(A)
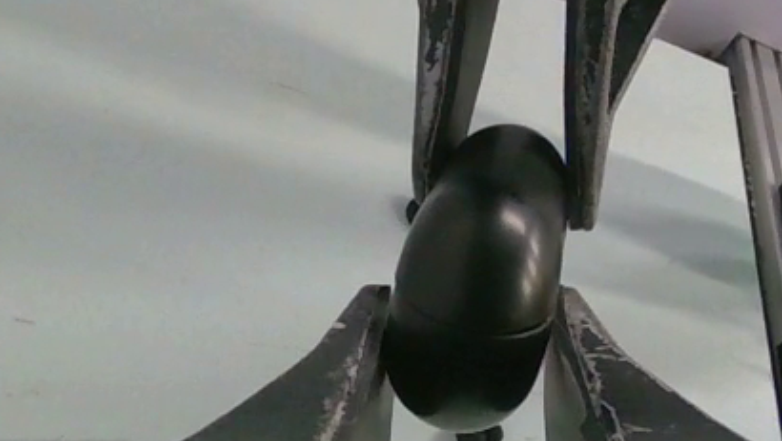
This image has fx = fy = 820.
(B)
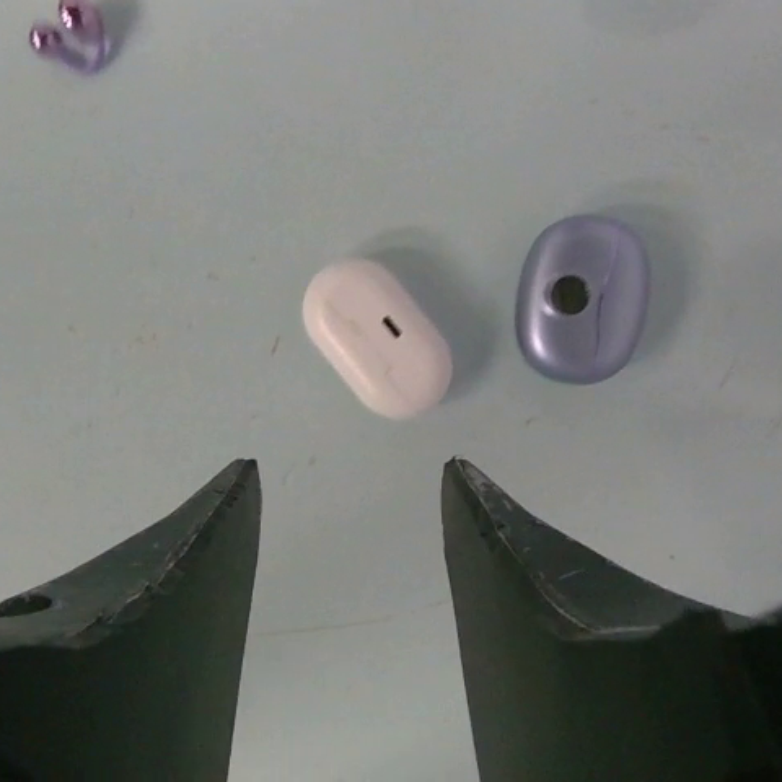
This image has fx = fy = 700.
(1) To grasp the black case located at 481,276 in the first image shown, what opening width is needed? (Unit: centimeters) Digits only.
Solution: 2.5
